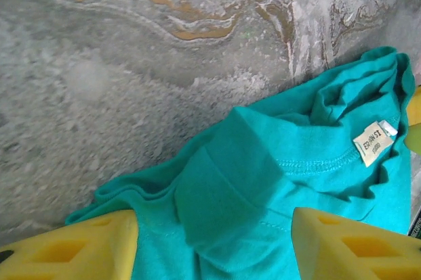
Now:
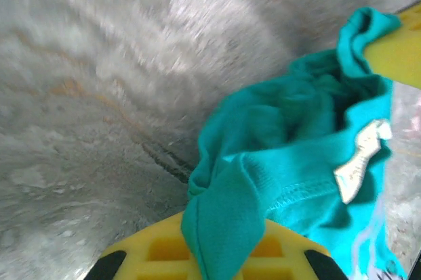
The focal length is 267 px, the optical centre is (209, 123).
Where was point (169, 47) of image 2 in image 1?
out of view
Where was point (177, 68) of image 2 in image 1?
out of view
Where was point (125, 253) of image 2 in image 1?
on the gripper
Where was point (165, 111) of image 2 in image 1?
out of view
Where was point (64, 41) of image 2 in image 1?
out of view
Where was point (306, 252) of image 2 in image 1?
on the gripper
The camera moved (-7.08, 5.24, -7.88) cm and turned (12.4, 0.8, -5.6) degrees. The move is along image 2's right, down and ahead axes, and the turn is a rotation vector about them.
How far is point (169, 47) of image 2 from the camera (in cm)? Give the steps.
Same point in image 1: out of view, so can't triangulate
Estimated depth ≈ 12.1 cm
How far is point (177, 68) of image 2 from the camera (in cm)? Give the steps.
Same point in image 1: out of view, so can't triangulate
Estimated depth ≈ 12.4 cm
